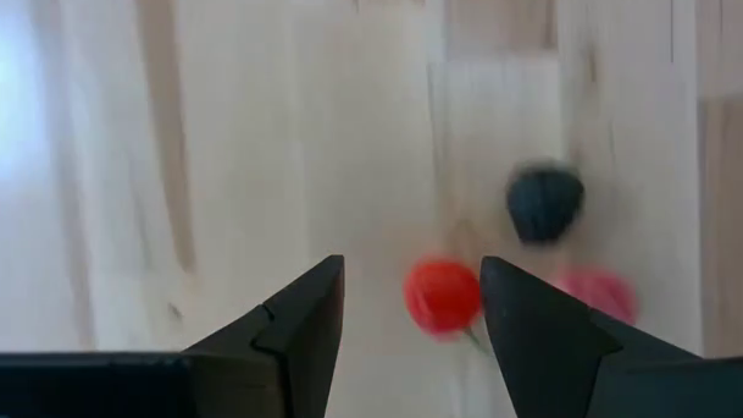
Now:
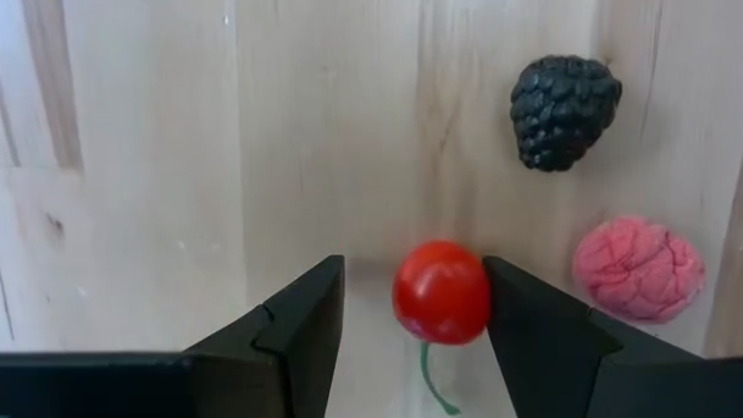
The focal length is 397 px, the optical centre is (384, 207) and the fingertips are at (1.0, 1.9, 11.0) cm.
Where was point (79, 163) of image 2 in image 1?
[194, 264]
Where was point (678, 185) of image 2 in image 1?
[650, 245]
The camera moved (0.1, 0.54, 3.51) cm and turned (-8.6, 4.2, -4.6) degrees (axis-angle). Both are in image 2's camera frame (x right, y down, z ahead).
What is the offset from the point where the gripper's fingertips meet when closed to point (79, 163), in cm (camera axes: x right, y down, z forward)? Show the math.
Same point in image 1: (194, 264)
Lens distortion: small
Without the rotation = (194, 264) rotated by (8.6, -4.2, 4.6) degrees = (157, 188)
Shift in x = 157 - 79 = 78 px
Pixels from centre = 157 - 384 = -227 px
Depth = (focal length · move right - pixels from centre · move ahead) / shift = (397 · 0.1 - (-227) · 3.51) / 78 = (39.7 - (-796.77)) / 78 = 836.47 / 78 = 10.7 cm
Right of the camera = (x - centre x) · depth / focal length = (79 - 384) · 10.7 / 397 = -8.2 cm
Down from the camera = (y - centre y) · depth / focal length = (163 - 207) · 10.7 / 397 = -1.2 cm
Offset = (right, down, depth) - fingertips = (-8.2, -1.2, 10.7) - (1.0, 1.9, 11.0) = (-9.2, -3.1, -0.3) cm
Would the fingertips close on that exact spot? no
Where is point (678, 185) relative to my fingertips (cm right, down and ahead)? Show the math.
Same point in image 1: (650, 245)
Lens distortion: small
Without the rotation = (650, 245) rotated by (8.6, -4.2, 4.6) degrees = (607, 204)
Shift in x = 607 - 678 = -71 px
Pixels from centre = 607 - 384 = 223 px
Depth = (focal length · move right - pixels from centre · move ahead) / shift = (397 · 0.1 - 223 · 3.51) / (-71) = (39.7 - 782.73) / (-71) = -743.03 / (-71) = 10.5 cm
Right of the camera = (x - centre x) · depth / focal length = (678 - 384) · 10.5 / 397 = 7.8 cm
Down from the camera = (y - centre y) · depth / focal length = (185 - 207) · 10.5 / 397 = -0.6 cm
Offset = (right, down, depth) - fingertips = (7.8, -0.6, 10.5) - (1.0, 1.9, 11.0) = (6.8, -2.5, -0.5) cm
Would the fingertips close on that exact spot? no
